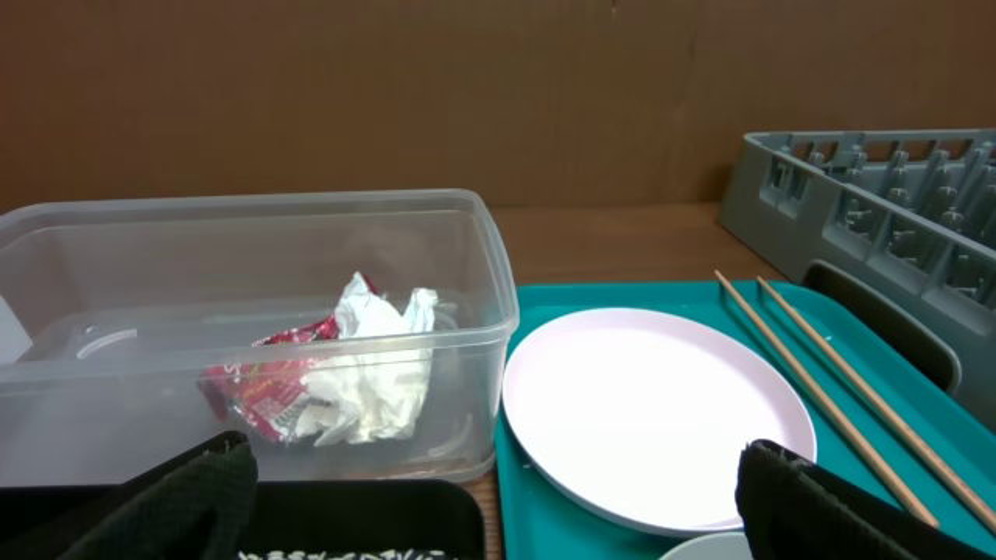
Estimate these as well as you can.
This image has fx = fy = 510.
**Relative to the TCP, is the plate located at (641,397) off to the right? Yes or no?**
yes

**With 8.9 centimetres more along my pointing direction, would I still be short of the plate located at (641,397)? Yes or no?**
yes

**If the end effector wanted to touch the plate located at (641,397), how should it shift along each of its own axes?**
9.4 centimetres right, 14.4 centimetres down and 19.5 centimetres forward

